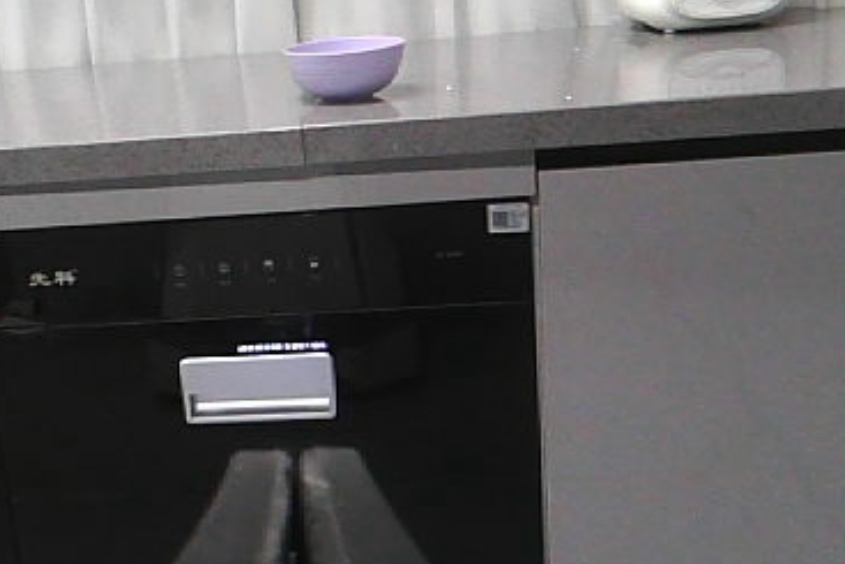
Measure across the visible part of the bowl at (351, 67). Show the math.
True size ≈ 11.5 cm
Endpoints: (292, 71), (400, 65)
Size in pixels = √((400 − 292)² + (71 − 65)²) = 108 px
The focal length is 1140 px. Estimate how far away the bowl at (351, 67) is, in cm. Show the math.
Distance = focal length × true size / size in pixels = 1140 × 11.5 / 108 = 121.4 cm
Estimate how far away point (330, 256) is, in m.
1.169
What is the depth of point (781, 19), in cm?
155.0
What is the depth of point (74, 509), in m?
1.245
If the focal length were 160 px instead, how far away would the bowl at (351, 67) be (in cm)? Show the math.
Distance = focal length × true size / size in pixels = 160 × 11.5 / 108 = 17.0 cm
